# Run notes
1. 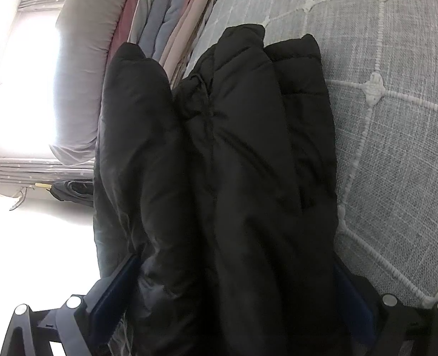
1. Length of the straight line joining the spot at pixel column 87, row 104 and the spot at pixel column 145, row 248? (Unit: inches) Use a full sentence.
The estimated distance from the spot at pixel column 145, row 248 to the spot at pixel column 87, row 104 is 25.2 inches.
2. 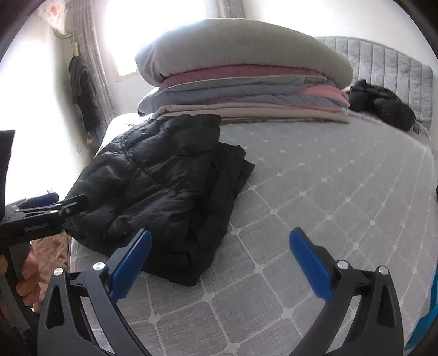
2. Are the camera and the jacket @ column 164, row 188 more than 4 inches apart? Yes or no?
yes
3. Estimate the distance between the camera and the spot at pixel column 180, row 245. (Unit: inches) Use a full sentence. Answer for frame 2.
Along the camera's viewing axis, the spot at pixel column 180, row 245 is 6.2 inches out.
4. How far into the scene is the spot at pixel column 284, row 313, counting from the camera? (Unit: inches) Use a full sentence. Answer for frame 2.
The spot at pixel column 284, row 313 is at a depth of 5.4 inches.
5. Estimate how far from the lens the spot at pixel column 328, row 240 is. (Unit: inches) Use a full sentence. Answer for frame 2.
The spot at pixel column 328, row 240 sits 7.9 inches from the camera.
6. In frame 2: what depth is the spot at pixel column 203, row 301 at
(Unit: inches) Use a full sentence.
From the look of it, the spot at pixel column 203, row 301 is 6.5 inches from the camera.
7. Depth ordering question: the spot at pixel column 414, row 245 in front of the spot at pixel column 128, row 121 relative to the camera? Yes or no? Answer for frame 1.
yes
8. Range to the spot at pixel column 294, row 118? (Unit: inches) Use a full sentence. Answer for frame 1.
The spot at pixel column 294, row 118 sits 4.4 inches from the camera.
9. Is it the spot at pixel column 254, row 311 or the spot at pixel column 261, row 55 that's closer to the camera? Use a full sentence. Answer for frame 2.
Of the spot at pixel column 254, row 311 and the spot at pixel column 261, row 55, the camera is closer to the spot at pixel column 254, row 311.
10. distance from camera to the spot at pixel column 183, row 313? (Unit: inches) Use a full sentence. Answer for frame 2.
The camera depth at the spot at pixel column 183, row 313 is 6.0 inches.
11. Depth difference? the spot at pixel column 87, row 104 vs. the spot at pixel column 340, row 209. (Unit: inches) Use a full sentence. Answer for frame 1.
The depth of the spot at pixel column 87, row 104 exceeds that of the spot at pixel column 340, row 209 by 17.9 inches.
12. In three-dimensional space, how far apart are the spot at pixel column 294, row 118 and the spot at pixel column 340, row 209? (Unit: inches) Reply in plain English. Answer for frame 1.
Straight-line distance, the spot at pixel column 294, row 118 to the spot at pixel column 340, row 209: 2.1 inches.
